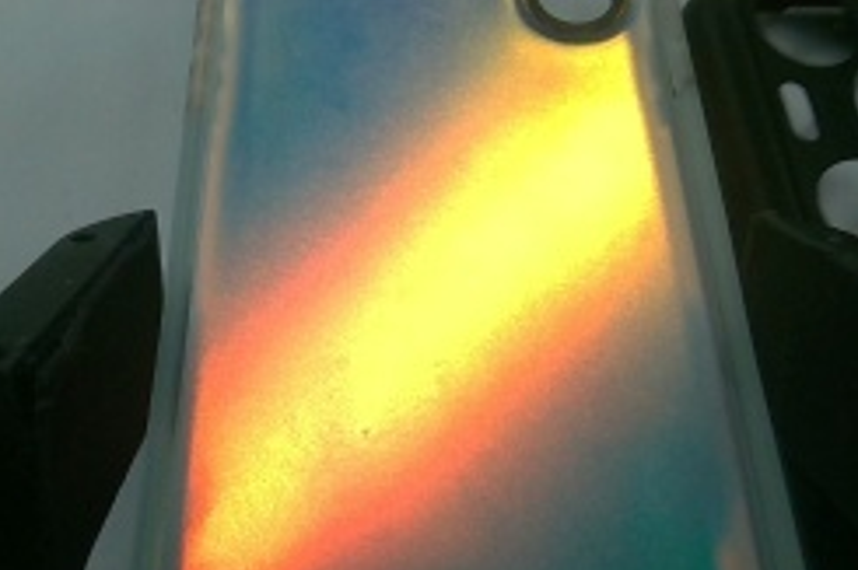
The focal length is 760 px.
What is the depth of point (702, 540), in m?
0.082
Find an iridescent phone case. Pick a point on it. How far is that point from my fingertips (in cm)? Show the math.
Where the fingertips would meet: pixel (439, 262), depth ≈ 11.2 cm
Iridescent phone case: pixel (460, 484), depth ≈ 8.5 cm
Forward = object depth − fingertip depth = 8.5 − 11.2 = -2.7 cm
Right of the fingertips ≈ 0.0 cm
Down from the fingertips ≈ 2.4 cm
Distance = √(forward² + right² + down²) = √((-2.7)² + 0.0² + 2.4²) = 3.6 cm
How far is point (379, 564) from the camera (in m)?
0.082
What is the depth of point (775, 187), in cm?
10.6
